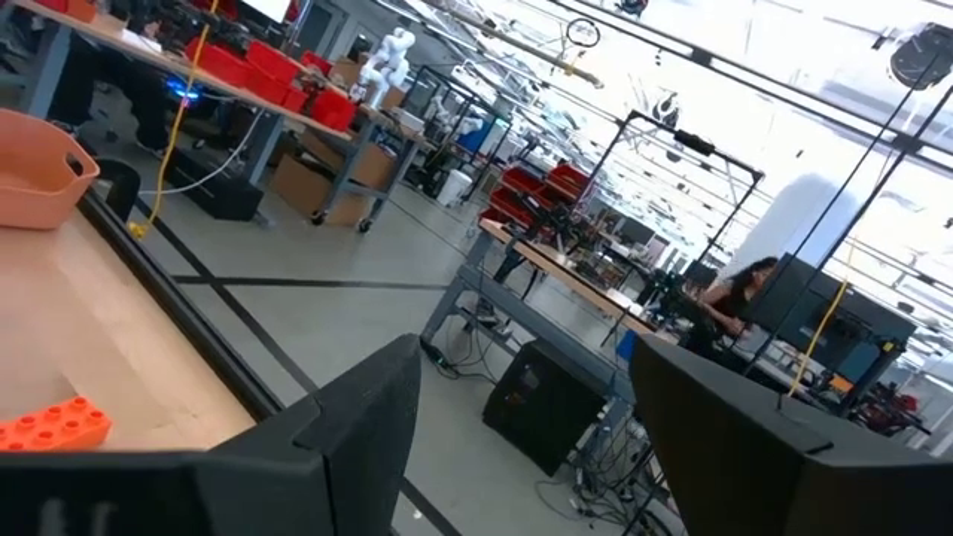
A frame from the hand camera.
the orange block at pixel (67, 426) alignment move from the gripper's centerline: Left 282 millimeters, down 151 millimeters
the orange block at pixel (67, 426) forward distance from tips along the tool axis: 161 millimeters
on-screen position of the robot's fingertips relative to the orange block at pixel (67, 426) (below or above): Above
